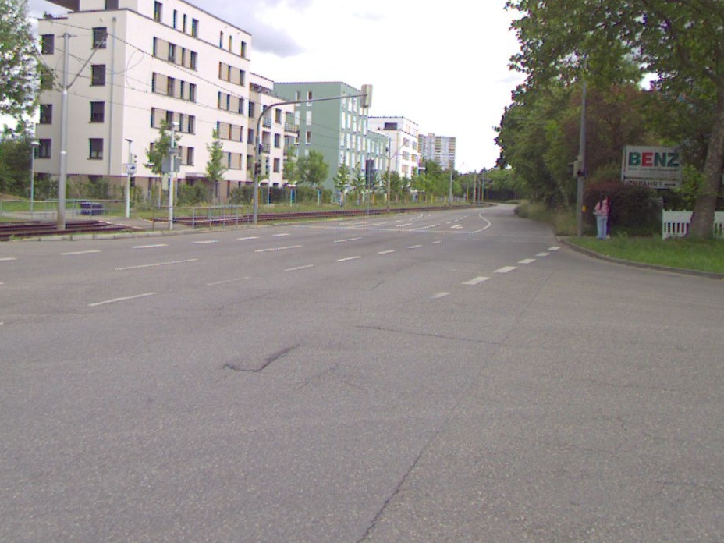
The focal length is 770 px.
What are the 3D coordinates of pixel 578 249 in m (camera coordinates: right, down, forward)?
(5.87, -0.66, 22.79)

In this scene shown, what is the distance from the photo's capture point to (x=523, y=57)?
26871mm

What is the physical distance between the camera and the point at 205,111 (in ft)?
240

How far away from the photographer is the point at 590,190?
1279 inches

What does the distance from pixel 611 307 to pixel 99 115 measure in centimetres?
5463

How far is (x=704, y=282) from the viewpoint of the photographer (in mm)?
15012

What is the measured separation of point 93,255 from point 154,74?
51.3 m

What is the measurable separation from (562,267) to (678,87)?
15401 millimetres

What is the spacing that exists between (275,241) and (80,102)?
44.4 metres

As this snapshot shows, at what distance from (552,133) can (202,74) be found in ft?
132

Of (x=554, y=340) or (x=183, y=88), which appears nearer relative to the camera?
(x=554, y=340)

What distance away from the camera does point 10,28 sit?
162 feet

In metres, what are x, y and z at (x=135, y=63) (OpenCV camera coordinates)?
(-18.40, -16.25, 59.60)

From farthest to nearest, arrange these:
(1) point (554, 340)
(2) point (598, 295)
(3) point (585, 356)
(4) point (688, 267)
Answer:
(4) point (688, 267), (2) point (598, 295), (1) point (554, 340), (3) point (585, 356)

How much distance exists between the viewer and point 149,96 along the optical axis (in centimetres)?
6215

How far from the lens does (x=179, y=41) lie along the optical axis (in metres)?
66.8

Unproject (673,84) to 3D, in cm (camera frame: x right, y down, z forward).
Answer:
(1034, -614, 2770)

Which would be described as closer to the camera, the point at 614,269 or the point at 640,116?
the point at 614,269

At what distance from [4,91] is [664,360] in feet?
180

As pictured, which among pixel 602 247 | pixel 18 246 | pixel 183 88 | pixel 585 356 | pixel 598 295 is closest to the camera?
pixel 585 356

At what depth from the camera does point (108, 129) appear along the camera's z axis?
2291 inches

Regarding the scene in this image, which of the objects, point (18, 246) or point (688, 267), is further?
point (688, 267)

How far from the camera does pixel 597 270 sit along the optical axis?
16359 millimetres
